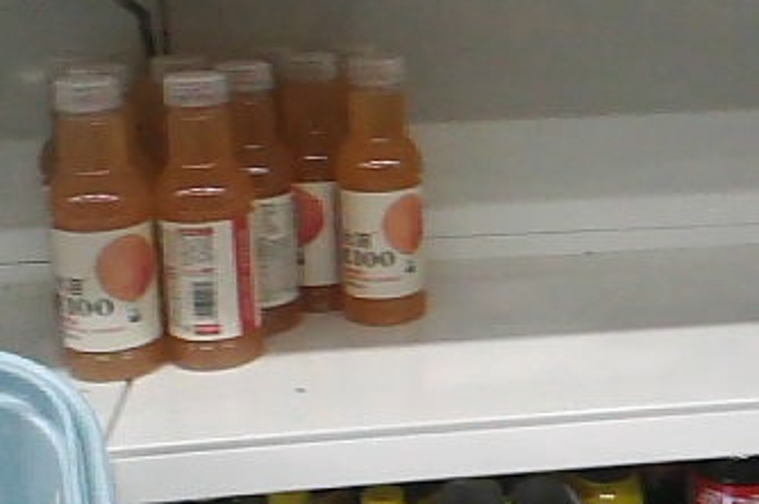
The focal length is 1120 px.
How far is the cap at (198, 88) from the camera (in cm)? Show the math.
Real size ≈ 3.8 cm
Endpoints: (164, 88), (226, 88)
Size in pixels = 226 - 164 = 62 px
Depth = focal length · real size / size in pixels = 1120 · 3.8 / 62 = 68.6 cm
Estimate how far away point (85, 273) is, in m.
0.72
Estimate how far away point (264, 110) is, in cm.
79.0
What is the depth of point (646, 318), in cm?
85.4
